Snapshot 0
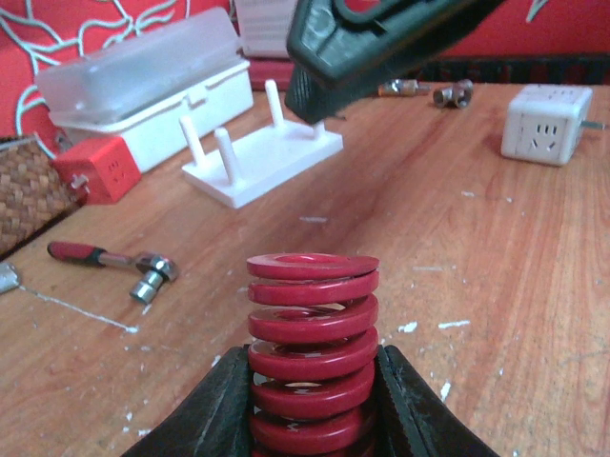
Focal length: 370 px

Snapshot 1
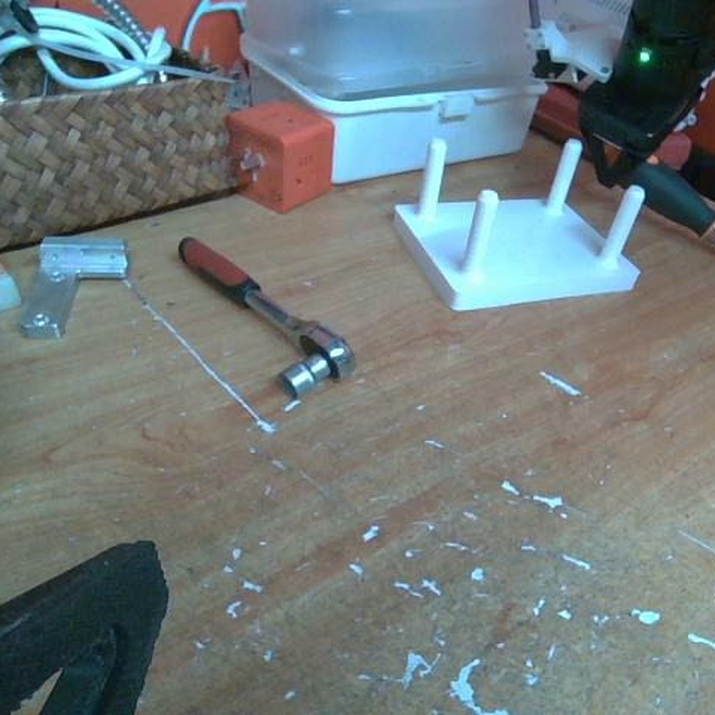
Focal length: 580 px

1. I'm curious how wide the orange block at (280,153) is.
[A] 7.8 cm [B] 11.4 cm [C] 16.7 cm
[A]
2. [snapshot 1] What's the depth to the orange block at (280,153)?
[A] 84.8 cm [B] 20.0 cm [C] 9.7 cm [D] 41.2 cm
[D]
